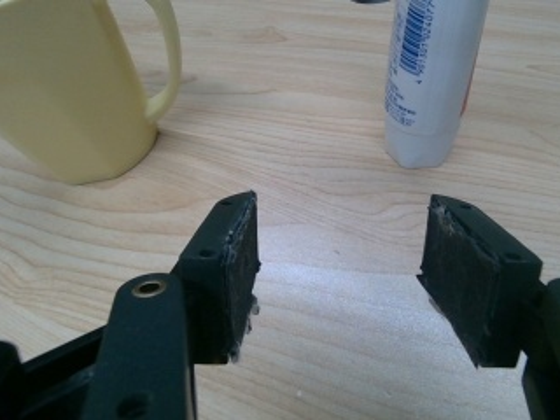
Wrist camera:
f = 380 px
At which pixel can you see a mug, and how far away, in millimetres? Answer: 53,97, 182 mm
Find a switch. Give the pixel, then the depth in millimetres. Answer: Not in view.
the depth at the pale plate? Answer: Not in frame.
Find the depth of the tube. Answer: 150 mm.
